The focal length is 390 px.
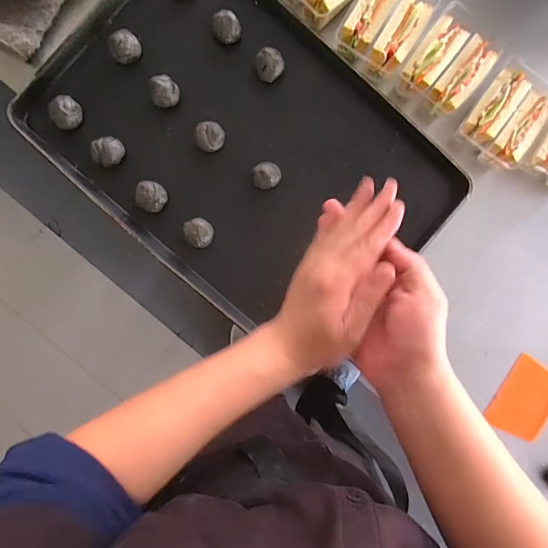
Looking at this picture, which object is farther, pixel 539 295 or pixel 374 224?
pixel 539 295

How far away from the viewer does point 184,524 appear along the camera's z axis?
24.3 centimetres

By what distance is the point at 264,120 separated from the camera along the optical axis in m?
0.60

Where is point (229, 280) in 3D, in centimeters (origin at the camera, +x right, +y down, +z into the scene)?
(-7.0, 1.0, 60.8)

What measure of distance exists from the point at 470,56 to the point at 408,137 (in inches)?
5.38

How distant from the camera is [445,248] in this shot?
24.11 inches

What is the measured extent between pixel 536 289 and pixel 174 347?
112.3 cm

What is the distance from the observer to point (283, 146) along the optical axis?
0.61 meters

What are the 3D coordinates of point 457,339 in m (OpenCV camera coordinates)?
(0.301, 0.107, 0.643)

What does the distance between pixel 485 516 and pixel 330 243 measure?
0.26m

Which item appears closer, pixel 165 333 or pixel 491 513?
pixel 491 513

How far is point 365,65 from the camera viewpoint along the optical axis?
59.0 centimetres

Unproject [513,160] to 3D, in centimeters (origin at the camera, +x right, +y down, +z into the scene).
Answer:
(35.5, -16.7, 57.9)

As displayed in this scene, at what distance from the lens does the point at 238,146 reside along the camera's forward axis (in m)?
0.60

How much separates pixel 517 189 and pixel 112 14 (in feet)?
2.23

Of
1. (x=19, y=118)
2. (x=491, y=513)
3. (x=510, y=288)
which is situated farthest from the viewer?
(x=510, y=288)

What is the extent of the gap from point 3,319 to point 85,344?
34.1 centimetres

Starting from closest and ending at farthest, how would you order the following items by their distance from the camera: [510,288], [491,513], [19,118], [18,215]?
[491,513]
[19,118]
[510,288]
[18,215]

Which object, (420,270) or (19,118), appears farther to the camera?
(19,118)

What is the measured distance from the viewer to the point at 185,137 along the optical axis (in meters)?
0.60

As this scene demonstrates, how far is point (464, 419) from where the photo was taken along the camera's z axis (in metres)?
0.32

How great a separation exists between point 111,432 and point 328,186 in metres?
0.46

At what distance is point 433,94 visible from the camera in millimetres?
578
